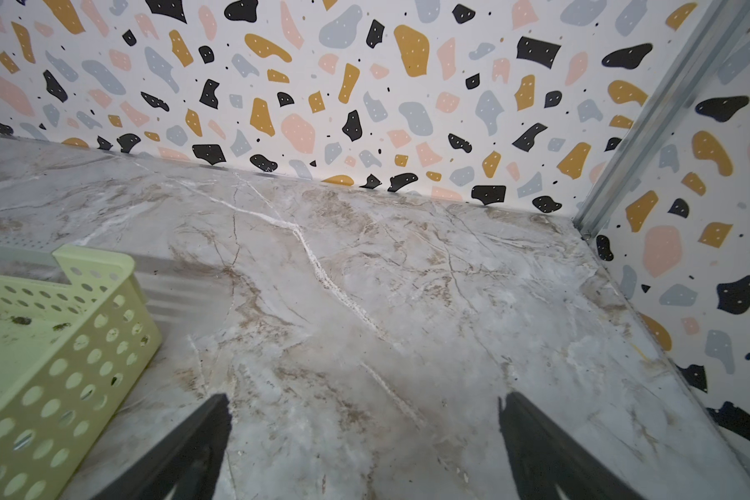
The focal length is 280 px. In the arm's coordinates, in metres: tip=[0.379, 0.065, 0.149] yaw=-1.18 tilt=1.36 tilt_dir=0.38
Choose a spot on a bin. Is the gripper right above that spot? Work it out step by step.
Bin: at (59, 380)
Spot straight below the gripper: below the image
Gap right in the image ≈ -0.166 m
Gap up in the image ≈ 0.038 m
Image right, in the arm's axes = (cos(yaw), sin(yaw)) = (cos(-1.18), sin(-1.18)) = (0.381, -0.925)
Image up, in the arm's axes = (-sin(yaw), cos(yaw)) = (0.925, 0.381)
Move = gap right × image right + gap up × image up = -0.166 × (0.381, -0.925) + 0.038 × (0.925, 0.381) = (-0.028, 0.168) m
Goal = tip + move = (0.379, 0.065) + (-0.028, 0.168) = (0.351, 0.233) m
Length of the move = √((-0.028)² + 0.168²) = 0.170 m
Lined up (within 0.02 m)? 0.170 ≥ 0.02, so no
